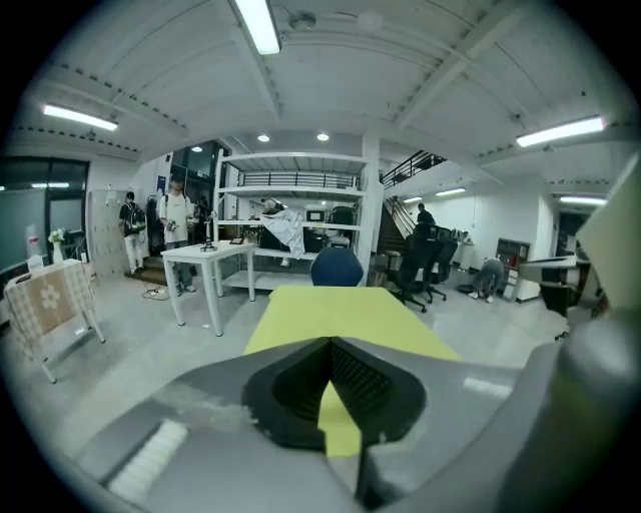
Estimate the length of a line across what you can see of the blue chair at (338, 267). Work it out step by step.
Real size ≈ 42.0 cm
Opposite edges: (310, 267), (361, 267)
Apparent size = 361 - 310 = 51 px
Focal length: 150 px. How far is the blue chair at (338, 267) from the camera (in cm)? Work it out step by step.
Distance from the camera = focal length × real size / apparent size = 150 × 42.0 / 51 = 123.5 cm
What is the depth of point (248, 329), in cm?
131.6
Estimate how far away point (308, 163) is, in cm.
185.4
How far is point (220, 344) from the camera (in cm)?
105.8
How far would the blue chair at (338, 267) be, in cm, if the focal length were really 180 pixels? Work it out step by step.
Distance from the camera = focal length × real size / apparent size = 180 × 42.0 / 51 = 148.2 cm
